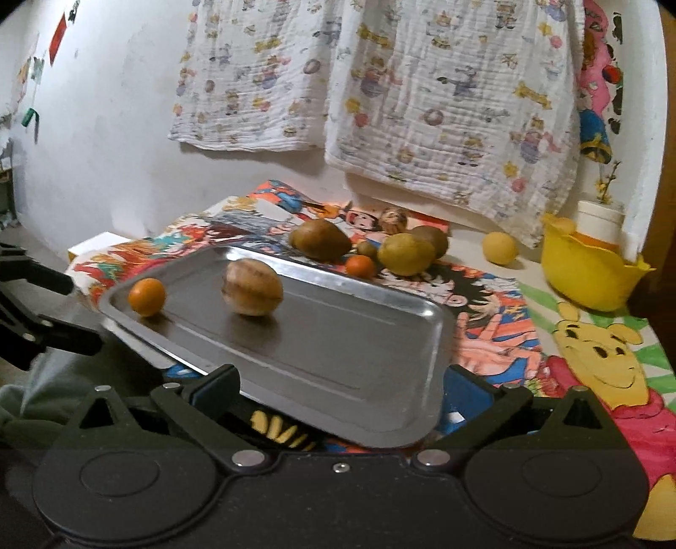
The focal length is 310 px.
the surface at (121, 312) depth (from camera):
24.0 centimeters
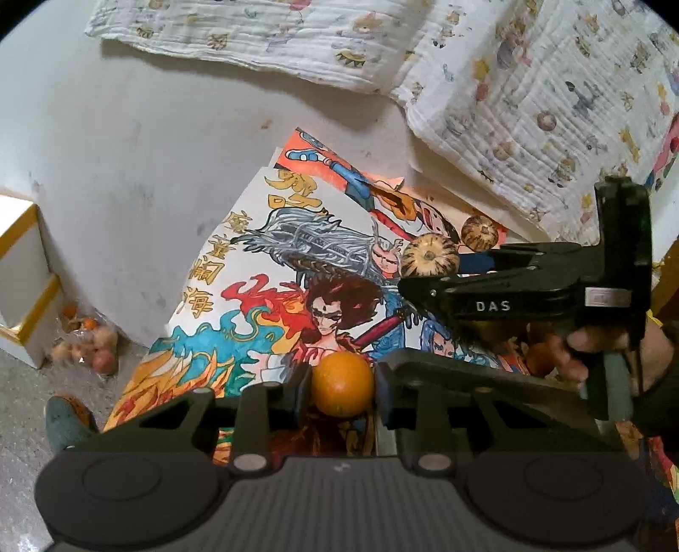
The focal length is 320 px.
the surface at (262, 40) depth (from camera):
29.7 centimeters
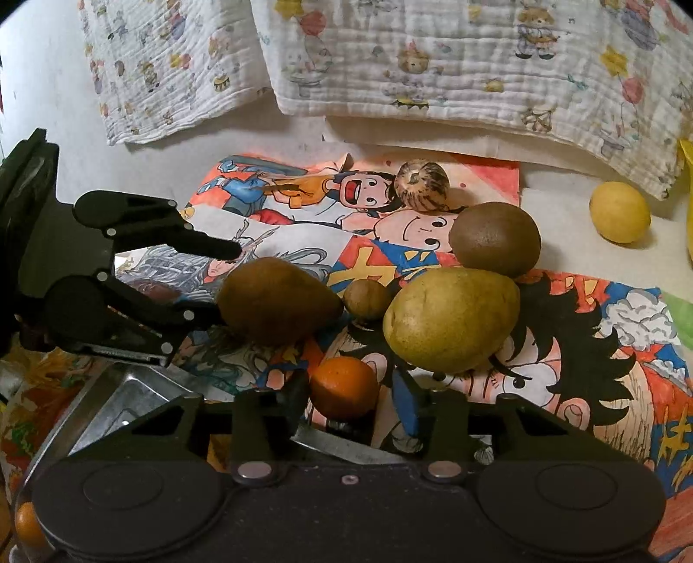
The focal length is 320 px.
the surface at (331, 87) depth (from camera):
26.6 centimeters
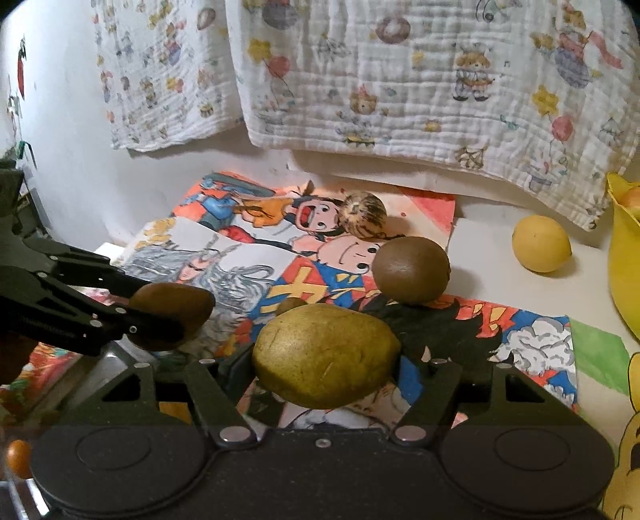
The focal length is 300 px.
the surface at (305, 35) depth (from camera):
24.8 centimeters
